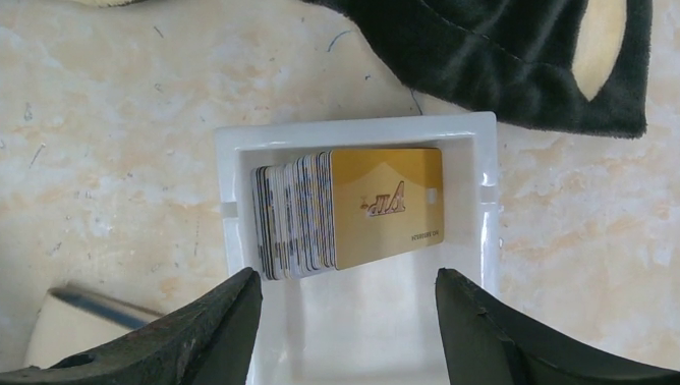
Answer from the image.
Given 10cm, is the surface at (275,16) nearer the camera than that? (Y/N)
N
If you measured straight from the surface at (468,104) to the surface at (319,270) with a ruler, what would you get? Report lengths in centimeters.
12.6cm
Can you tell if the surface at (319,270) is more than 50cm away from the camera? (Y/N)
N
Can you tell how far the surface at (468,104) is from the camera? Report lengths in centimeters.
24.8cm
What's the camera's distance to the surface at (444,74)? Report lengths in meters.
0.235m
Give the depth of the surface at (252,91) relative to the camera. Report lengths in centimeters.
26.5cm
